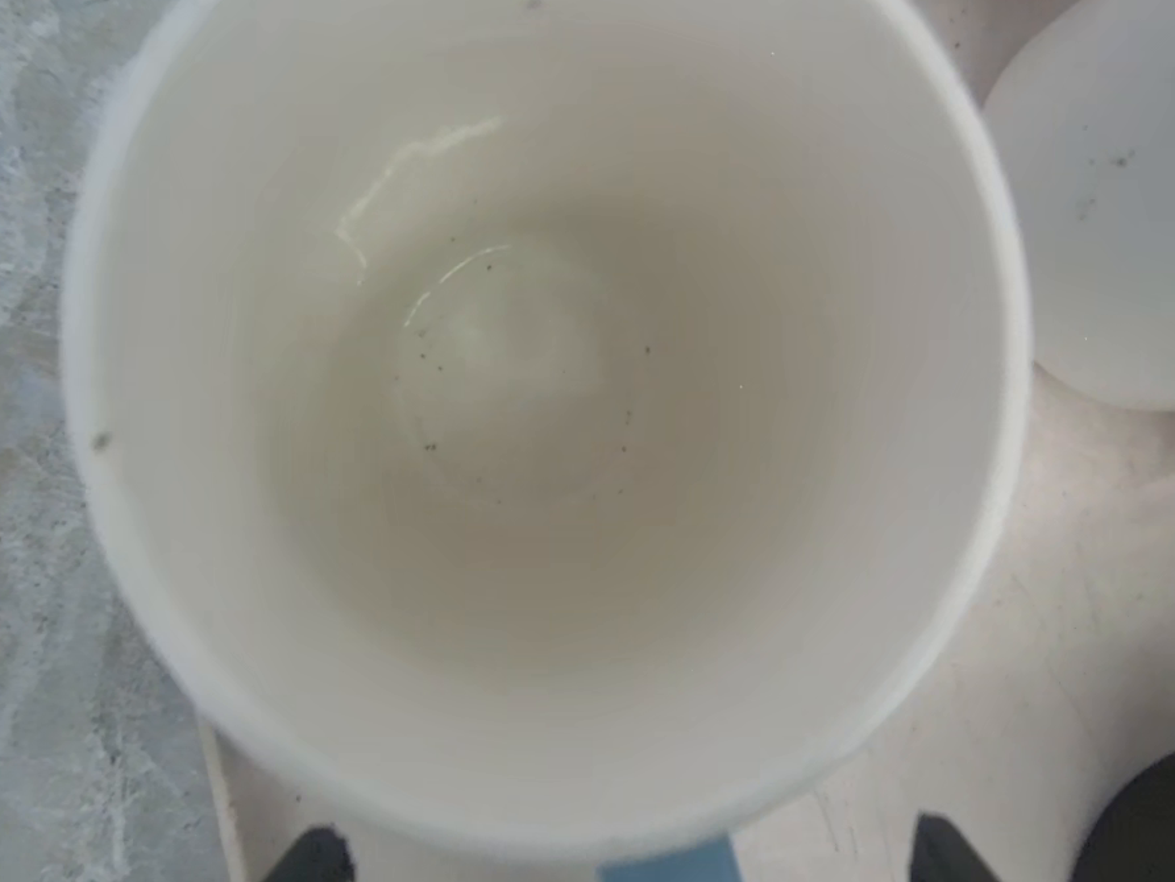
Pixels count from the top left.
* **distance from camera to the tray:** 193 mm.
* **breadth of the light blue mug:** 82 mm.
